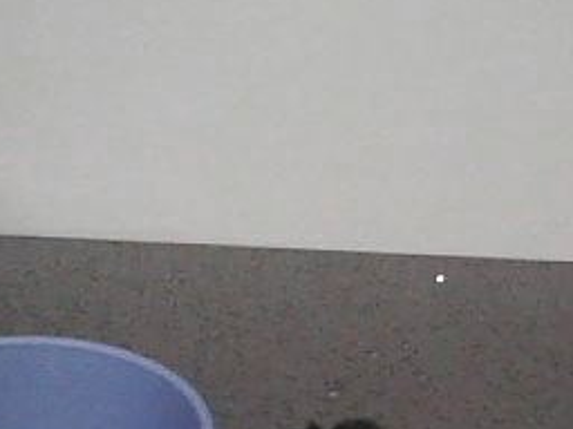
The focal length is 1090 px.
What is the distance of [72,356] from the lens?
28.7 centimetres

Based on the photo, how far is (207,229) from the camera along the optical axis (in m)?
0.603

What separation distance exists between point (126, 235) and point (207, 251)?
49 millimetres

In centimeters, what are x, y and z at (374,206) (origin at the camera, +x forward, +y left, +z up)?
(60.5, -4.9, 0.4)

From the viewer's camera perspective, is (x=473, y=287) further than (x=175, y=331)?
Yes

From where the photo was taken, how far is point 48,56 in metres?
0.558

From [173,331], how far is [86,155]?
12.8 centimetres

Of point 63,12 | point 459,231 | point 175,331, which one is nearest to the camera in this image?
point 175,331

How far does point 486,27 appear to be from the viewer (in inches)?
22.35

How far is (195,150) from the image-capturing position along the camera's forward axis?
58.5 cm

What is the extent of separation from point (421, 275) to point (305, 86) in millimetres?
118

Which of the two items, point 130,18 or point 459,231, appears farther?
point 459,231

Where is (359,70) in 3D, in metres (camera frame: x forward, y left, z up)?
(0.572, -0.038, 0.076)

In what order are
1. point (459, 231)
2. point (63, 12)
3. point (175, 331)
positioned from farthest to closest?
point (459, 231), point (63, 12), point (175, 331)

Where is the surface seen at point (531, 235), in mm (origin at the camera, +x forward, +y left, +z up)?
(616, -139, -12)

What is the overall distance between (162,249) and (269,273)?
0.060 m

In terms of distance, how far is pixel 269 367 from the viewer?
481mm

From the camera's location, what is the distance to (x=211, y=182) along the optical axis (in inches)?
23.32

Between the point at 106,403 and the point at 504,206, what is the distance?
36.7 centimetres

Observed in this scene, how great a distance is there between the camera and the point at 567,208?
610 mm

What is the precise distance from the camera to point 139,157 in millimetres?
584
